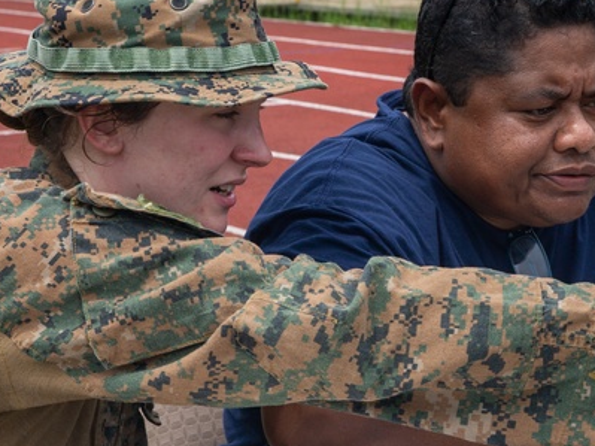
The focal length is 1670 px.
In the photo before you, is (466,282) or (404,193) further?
(404,193)

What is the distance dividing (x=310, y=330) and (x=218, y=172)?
294 millimetres

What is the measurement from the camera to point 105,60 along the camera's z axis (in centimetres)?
205

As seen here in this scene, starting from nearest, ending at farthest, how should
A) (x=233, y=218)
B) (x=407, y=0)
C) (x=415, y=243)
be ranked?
(x=415, y=243) < (x=233, y=218) < (x=407, y=0)

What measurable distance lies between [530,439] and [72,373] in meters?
0.56

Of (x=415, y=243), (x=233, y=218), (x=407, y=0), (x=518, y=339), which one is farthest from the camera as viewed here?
(x=407, y=0)

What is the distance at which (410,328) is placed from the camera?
6.48ft

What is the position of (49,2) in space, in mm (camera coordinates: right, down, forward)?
(-305, -273, 2087)

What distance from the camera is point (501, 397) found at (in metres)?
2.03

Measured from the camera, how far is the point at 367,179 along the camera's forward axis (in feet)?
7.97

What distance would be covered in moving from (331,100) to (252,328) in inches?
360

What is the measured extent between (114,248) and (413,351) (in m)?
0.38

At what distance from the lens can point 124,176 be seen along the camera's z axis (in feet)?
6.93

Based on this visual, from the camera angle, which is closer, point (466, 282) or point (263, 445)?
point (466, 282)

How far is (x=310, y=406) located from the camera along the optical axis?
222cm

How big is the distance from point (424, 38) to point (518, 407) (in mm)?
693

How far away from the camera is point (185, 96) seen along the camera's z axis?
6.67 feet

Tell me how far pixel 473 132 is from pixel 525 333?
551mm

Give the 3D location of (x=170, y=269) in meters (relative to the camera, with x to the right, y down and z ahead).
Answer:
(-0.15, 0.05, 1.99)

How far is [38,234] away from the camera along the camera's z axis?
6.67 ft

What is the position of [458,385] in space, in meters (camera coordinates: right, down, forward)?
(0.19, 0.19, 1.99)

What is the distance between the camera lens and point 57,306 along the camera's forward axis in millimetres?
2027

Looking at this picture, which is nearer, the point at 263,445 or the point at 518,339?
the point at 518,339
